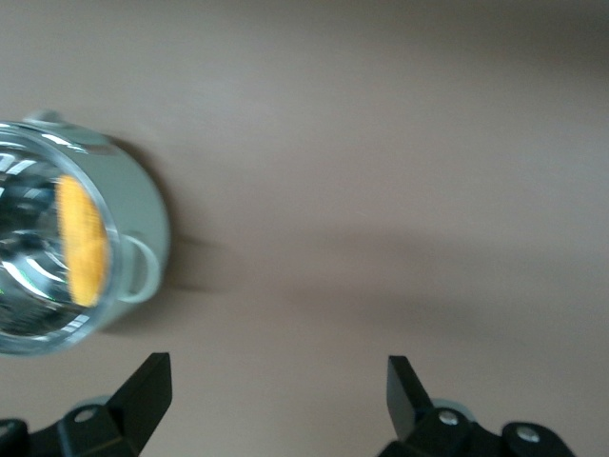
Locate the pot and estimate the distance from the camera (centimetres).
(143, 219), 41.0cm

